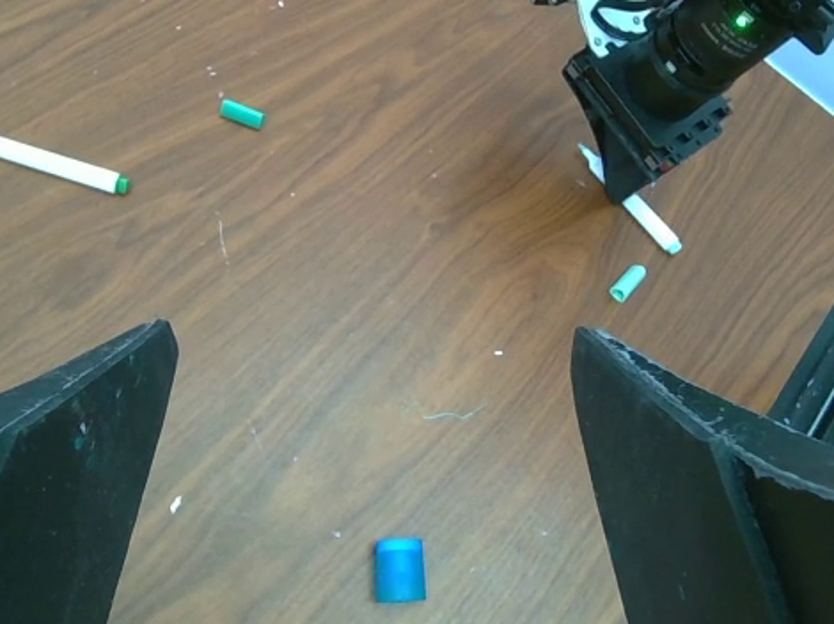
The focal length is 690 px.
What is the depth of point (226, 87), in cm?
50.8
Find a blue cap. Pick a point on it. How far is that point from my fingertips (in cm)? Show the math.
Where the fingertips would meet: pixel (370, 343), depth ≈ 14.8 cm
Blue cap: pixel (400, 569), depth ≈ 36.3 cm
Forward = object depth − fingertip depth = 36.3 − 14.8 = 21.5 cm
Right of the fingertips ≈ 0.4 cm
Down from the fingertips ≈ 15.5 cm
Distance = √(forward² + right² + down²) = √(21.5² + 0.4² + 15.5²) = 26.5 cm
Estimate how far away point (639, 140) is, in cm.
45.2
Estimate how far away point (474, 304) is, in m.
0.47
